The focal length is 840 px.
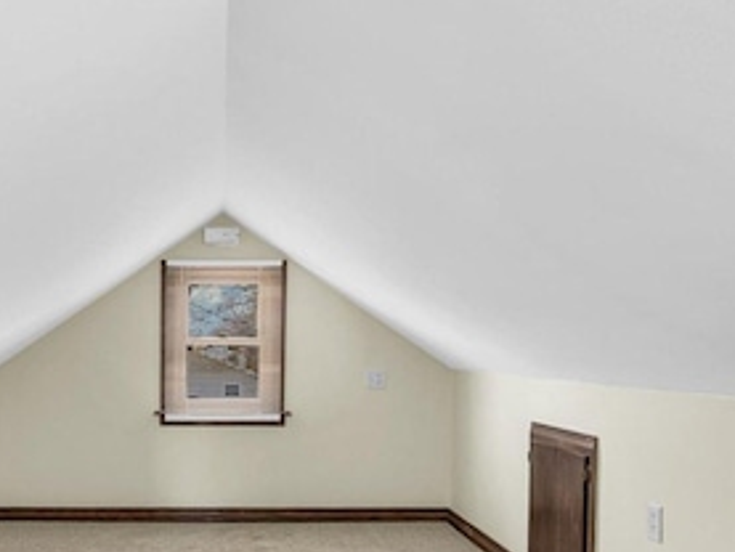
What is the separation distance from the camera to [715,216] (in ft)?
6.14

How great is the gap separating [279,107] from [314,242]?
1.86m

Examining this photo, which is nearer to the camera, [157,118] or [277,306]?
[157,118]

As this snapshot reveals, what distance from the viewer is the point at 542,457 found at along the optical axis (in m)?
4.39

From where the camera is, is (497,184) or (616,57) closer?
(616,57)

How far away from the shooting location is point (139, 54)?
213cm

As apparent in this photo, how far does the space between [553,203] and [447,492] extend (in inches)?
163

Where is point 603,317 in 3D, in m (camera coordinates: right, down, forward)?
(0.72, 0.14, 2.90)

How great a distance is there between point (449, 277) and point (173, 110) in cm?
129

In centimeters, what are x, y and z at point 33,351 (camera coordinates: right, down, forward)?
(-229, 51, 547)

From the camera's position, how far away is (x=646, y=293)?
2.48 meters

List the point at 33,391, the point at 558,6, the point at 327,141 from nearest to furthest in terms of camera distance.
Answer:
the point at 558,6
the point at 327,141
the point at 33,391

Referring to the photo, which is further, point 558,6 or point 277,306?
point 277,306

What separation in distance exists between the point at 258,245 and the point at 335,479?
170cm

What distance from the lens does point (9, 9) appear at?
5.04 feet

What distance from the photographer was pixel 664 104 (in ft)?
5.25

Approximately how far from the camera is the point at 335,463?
586 cm

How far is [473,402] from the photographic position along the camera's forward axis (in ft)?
18.5

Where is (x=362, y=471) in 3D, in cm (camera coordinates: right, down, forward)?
(-5, 136, 589)

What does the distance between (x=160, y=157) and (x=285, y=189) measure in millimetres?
696

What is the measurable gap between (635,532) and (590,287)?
1.33 metres

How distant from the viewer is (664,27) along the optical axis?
1.41 m

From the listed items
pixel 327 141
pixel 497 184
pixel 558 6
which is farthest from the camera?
pixel 327 141
